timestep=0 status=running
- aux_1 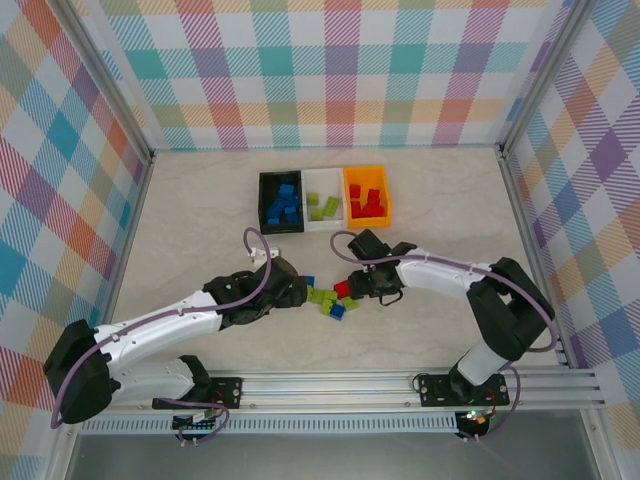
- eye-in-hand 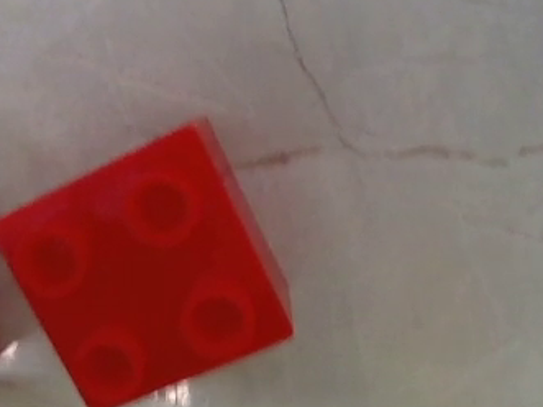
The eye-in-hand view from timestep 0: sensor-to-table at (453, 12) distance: 10 cm
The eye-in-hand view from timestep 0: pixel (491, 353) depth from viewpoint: 11 cm
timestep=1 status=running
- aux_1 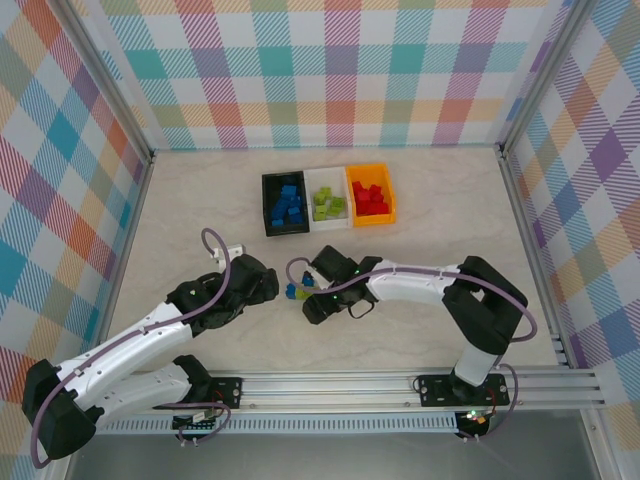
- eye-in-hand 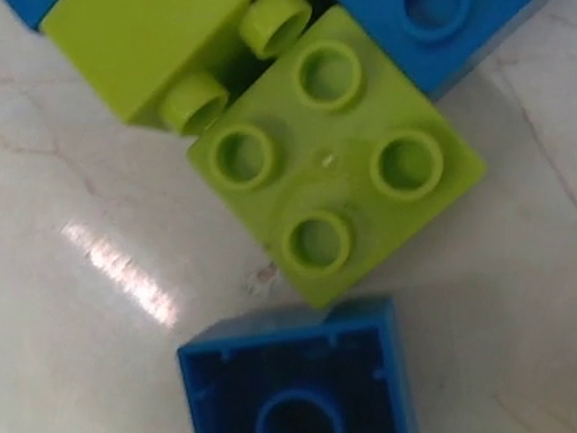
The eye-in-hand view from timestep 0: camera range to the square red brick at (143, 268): 8 cm
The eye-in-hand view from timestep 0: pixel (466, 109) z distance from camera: 10 cm
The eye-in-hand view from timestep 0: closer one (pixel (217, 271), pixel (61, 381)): Pixel (217, 271)
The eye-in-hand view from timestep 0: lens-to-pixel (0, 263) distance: 10 cm
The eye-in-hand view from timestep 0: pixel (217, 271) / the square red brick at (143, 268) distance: 1 cm
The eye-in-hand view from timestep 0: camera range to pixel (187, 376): 9 cm
